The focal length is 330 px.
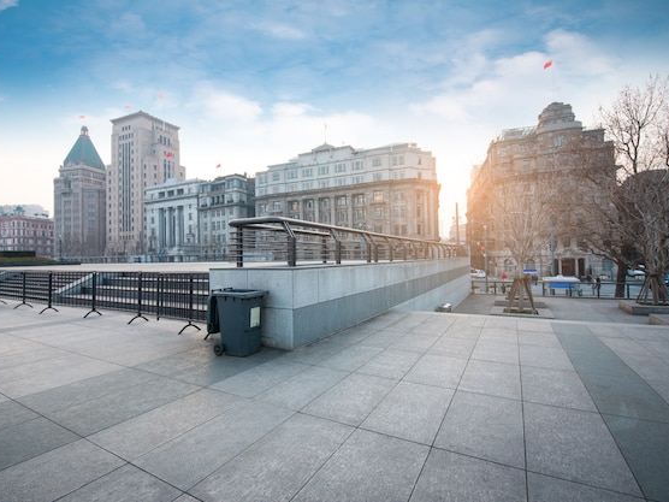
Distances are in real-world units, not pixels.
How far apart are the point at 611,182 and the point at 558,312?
862 centimetres

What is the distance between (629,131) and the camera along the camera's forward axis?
63.9 ft

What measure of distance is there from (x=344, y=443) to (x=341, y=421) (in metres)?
0.42

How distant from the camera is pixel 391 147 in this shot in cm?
7252

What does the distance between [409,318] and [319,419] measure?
6362mm

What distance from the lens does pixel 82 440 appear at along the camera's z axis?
3.24 metres

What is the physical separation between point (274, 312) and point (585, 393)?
16.4 ft

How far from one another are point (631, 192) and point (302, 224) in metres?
19.4

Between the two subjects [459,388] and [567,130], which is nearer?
[459,388]

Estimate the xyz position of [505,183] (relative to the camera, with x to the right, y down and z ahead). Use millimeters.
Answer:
(31562, -12483, 62124)

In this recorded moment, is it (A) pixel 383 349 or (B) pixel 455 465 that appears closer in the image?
(B) pixel 455 465

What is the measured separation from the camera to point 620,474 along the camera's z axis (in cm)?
281

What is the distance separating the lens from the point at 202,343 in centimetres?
694

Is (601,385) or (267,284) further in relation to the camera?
(267,284)

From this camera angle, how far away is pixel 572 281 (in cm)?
2717

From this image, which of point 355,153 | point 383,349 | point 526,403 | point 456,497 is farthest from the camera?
point 355,153

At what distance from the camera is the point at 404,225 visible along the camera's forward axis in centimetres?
6967

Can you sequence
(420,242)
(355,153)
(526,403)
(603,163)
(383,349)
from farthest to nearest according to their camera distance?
1. (355,153)
2. (603,163)
3. (420,242)
4. (383,349)
5. (526,403)

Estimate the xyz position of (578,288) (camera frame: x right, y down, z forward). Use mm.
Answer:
(21066, 3222, 29392)

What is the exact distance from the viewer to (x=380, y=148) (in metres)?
73.2

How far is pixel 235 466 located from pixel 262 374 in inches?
90.5

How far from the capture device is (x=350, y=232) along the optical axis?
363 inches

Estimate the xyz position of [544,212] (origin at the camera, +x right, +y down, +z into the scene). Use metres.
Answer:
(14.68, -2.71, 23.69)
